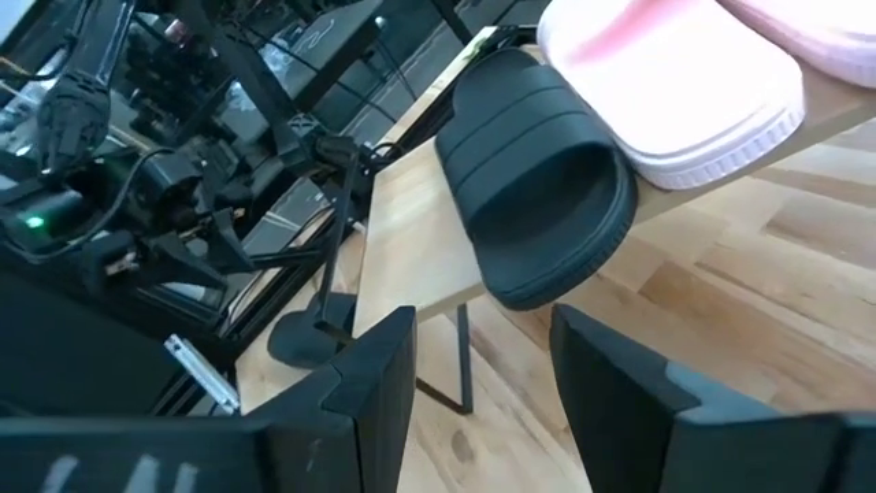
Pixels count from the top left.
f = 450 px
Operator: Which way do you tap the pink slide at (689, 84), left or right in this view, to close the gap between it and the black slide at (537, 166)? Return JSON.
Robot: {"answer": "left"}
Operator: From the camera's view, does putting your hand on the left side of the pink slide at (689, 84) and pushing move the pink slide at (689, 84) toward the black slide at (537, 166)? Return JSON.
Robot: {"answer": "no"}
